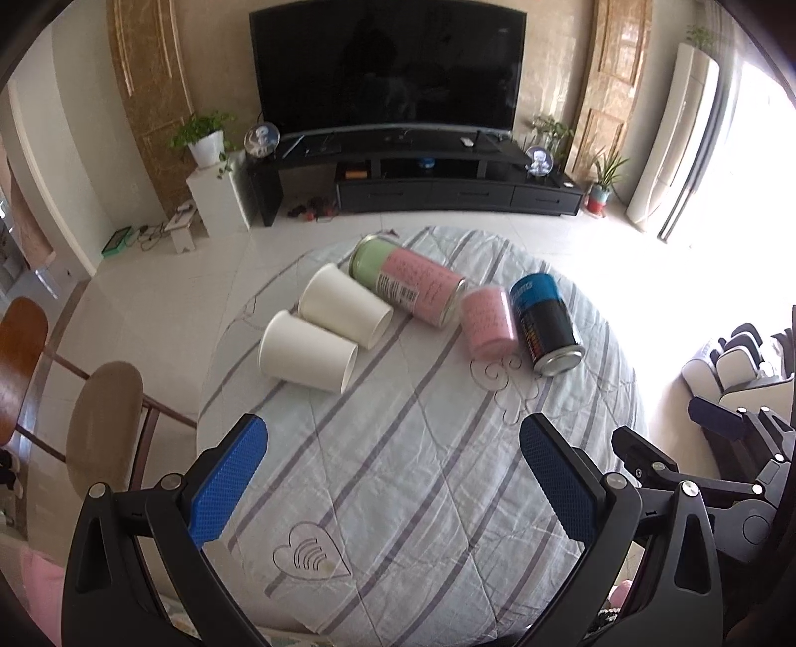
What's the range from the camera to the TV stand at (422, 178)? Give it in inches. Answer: about 60.2 inches
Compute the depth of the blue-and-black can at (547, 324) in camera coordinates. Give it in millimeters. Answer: about 303 millimeters
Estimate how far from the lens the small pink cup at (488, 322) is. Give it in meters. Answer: about 0.308 meters
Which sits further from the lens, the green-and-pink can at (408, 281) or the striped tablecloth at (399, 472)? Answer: the green-and-pink can
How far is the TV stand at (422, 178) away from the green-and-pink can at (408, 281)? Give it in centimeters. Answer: about 142.5 centimeters
